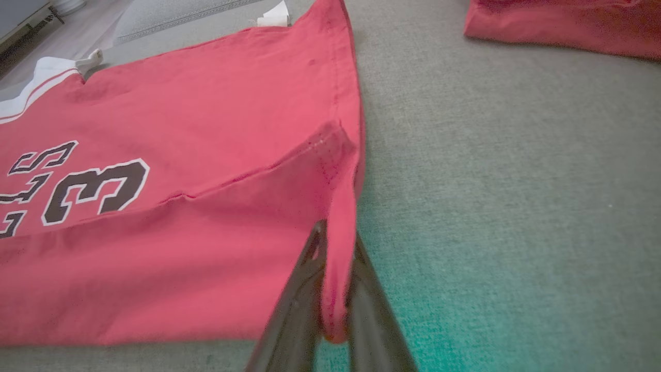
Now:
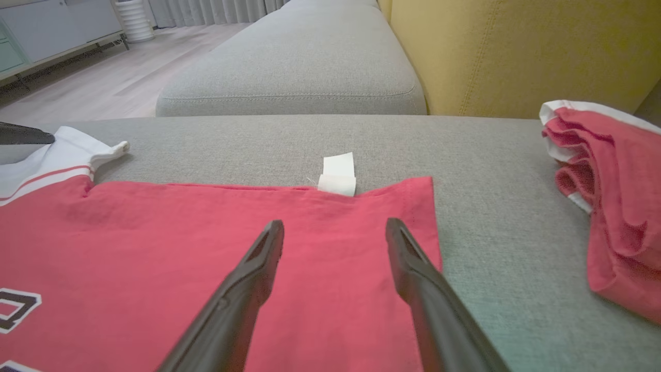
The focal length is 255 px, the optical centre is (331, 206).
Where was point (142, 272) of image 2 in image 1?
[143, 108]
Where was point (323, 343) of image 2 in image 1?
[274, 101]
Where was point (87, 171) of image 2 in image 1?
[76, 71]
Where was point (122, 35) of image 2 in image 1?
[51, 8]
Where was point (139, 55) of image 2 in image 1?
[77, 26]
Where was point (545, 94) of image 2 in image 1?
out of view
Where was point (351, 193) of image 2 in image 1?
[285, 23]
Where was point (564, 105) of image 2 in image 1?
out of view
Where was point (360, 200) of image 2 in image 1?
[292, 27]
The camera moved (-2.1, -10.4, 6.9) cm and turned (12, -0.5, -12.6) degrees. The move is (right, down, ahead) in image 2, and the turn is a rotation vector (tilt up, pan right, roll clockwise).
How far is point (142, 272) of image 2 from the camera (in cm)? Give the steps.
Match in image 1: (143, 108)
Lens distortion: small
Without the rotation = (143, 108) rotated by (-12, 0.5, 12.6) degrees = (178, 131)
Shift in y = 131 - 272 = -141 px
Pixels from centre = 131 - 206 = -75 px
Depth = (focal length · move down - pixels from centre · move ahead) / shift = (255 · (-10.4) - (-75) · 6.9) / (-141) = (-2652 - (-517.5)) / (-141) = -2134.5 / (-141) = 15.1 cm
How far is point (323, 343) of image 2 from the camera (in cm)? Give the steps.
Match in image 1: (274, 101)
Lens distortion: small
Without the rotation = (274, 101) rotated by (-12, 0.5, 12.6) degrees = (297, 150)
Shift in y = 150 - 343 = -193 px
Pixels from centre = 150 - 206 = -56 px
Depth = (focal length · move down - pixels from centre · move ahead) / shift = (255 · (-10.4) - (-56) · 6.9) / (-193) = (-2652 - (-386.4)) / (-193) = -2265.6 / (-193) = 11.7 cm
